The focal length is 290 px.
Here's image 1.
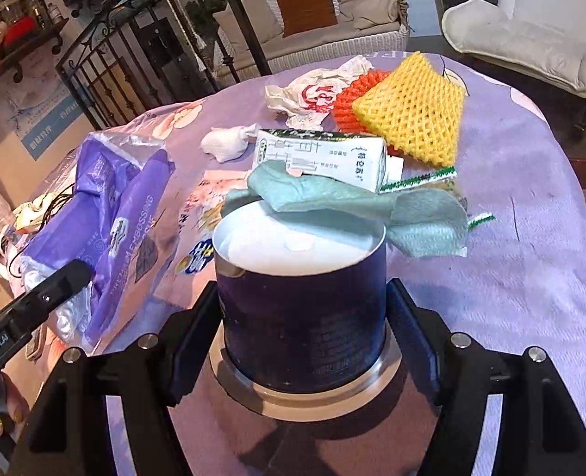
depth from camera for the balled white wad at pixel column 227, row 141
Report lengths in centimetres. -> 32.7
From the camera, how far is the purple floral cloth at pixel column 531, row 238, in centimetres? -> 13.1
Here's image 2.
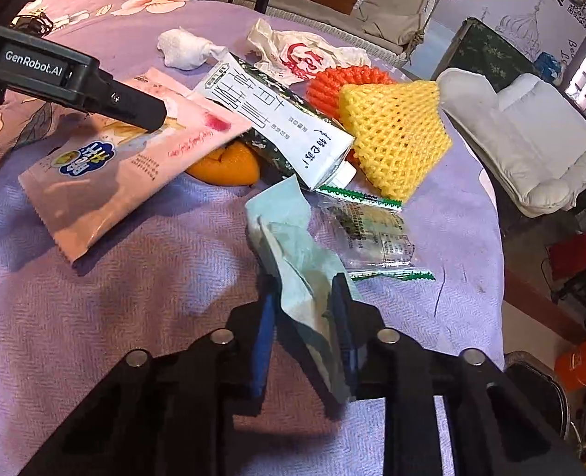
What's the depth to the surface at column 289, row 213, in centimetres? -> 15.1
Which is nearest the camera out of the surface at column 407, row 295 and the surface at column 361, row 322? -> surface at column 361, row 322
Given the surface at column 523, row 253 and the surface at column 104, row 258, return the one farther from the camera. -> surface at column 523, row 253
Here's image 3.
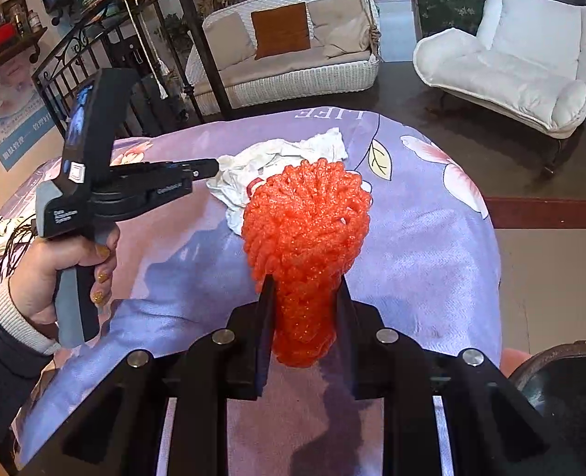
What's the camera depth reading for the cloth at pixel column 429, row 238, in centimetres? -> 21.4
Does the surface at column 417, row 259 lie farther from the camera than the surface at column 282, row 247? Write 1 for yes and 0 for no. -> 1
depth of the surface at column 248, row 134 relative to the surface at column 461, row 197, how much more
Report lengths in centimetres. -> 16.4
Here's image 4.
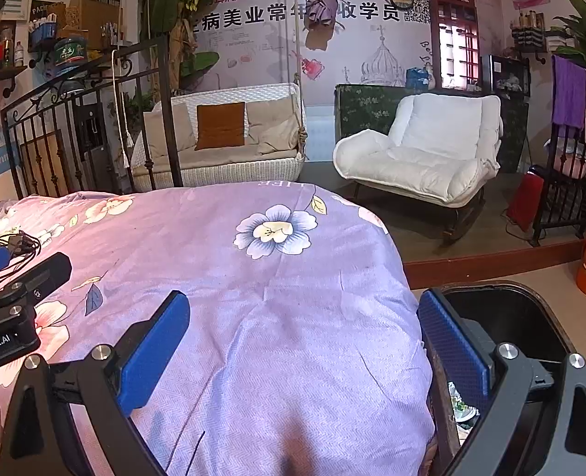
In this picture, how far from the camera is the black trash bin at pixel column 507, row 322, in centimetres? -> 33.2
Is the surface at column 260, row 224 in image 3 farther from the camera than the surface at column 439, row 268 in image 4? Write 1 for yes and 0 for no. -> 0
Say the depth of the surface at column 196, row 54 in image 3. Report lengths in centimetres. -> 145.0
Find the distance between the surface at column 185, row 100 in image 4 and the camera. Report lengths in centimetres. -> 182.8
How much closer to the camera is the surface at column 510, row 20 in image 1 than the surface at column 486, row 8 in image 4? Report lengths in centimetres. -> 90.2
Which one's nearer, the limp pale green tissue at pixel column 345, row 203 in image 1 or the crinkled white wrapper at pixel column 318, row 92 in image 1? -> limp pale green tissue
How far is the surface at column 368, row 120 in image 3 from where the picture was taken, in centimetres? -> 34.0
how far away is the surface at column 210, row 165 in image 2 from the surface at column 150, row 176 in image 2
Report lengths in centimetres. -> 4.8
